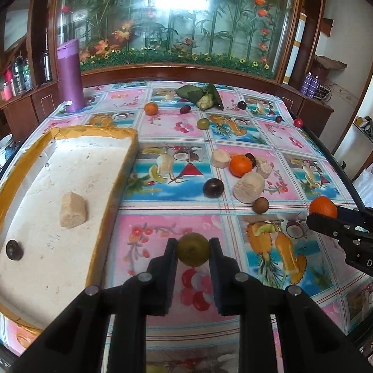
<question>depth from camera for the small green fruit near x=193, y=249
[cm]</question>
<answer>The small green fruit near x=193, y=249 sits about 10.4 cm away.</answer>
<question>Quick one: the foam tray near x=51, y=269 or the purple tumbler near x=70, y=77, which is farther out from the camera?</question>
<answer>The purple tumbler, it's more distant.</answer>
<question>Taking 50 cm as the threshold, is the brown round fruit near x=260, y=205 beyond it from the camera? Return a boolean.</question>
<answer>false</answer>
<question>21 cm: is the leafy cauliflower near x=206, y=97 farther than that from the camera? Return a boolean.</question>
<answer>true</answer>
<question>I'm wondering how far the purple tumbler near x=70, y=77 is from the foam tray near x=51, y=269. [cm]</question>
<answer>It comes to 46.2 cm.</answer>
